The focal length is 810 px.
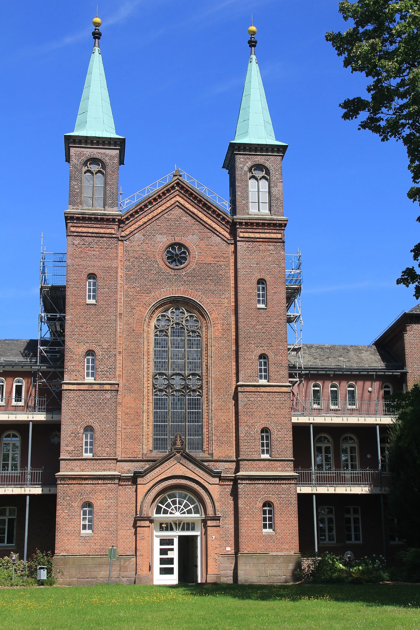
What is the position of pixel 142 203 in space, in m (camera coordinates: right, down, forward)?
(-3.09, -5.14, 37.25)

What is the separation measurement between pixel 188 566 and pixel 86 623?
609 inches

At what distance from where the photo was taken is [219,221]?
124 feet

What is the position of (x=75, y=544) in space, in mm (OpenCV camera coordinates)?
(-5454, 9263, 32720)

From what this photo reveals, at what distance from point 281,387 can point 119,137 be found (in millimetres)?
13719

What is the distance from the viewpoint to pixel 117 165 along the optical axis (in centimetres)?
3772

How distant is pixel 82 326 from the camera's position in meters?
35.3

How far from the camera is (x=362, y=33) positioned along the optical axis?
25030 millimetres

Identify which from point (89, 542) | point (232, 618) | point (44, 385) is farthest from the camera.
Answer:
point (44, 385)

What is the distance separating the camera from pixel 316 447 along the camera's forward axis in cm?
4056

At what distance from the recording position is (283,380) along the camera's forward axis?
3575 centimetres

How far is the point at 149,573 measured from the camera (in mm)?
32908

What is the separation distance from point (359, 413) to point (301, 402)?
3130mm

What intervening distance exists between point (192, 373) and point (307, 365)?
26.9ft

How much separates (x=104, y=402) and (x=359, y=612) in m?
15.3

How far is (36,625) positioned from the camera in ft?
69.9

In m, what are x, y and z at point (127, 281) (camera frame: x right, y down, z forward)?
(-3.72, -1.51, 36.37)

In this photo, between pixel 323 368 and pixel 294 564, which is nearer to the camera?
pixel 294 564

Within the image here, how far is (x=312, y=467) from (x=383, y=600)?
12.1 m

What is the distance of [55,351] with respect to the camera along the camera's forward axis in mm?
40719

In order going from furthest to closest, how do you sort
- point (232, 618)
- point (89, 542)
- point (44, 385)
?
point (44, 385)
point (89, 542)
point (232, 618)
